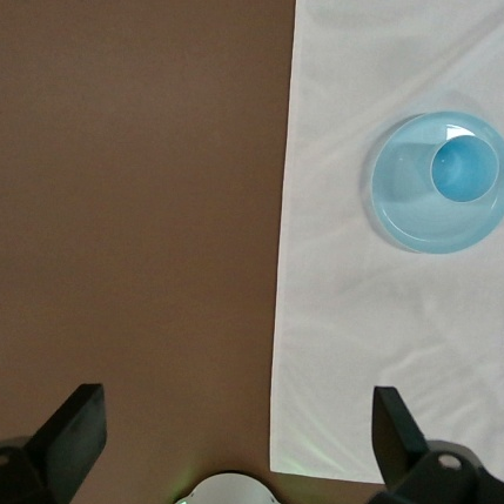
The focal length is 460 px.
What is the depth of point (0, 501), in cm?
8.7
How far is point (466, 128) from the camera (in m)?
0.581
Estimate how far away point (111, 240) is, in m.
0.632
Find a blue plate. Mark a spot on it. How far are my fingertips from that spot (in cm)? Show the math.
Where the fingertips would meet: pixel (238, 412), depth ≈ 16.4 cm
Blue plate: pixel (425, 222), depth ≈ 60.7 cm
Ahead = object depth − fingertip depth = 60.7 − 16.4 = 44.3 cm
Right of the fingertips ≈ 22.3 cm
Down from the fingertips ≈ -8.6 cm
Straight-line distance = √(ahead² + right² + down²) = √(44.3² + 22.3² + (-8.6)²) = 50.3 cm
